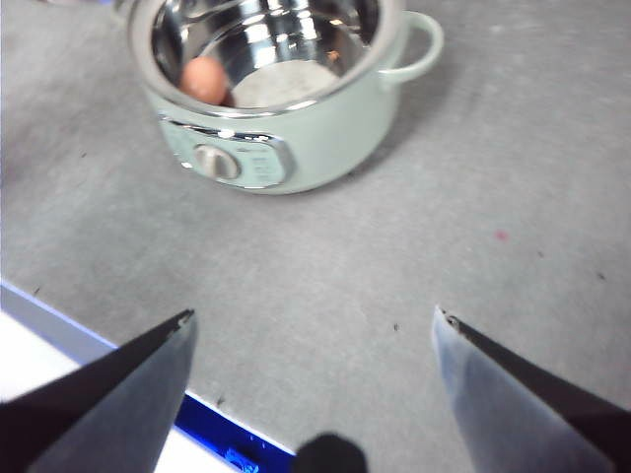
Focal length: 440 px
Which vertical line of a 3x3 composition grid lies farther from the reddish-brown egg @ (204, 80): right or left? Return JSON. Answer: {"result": "right"}
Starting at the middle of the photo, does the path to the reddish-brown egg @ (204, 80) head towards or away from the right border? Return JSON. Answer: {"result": "away from"}
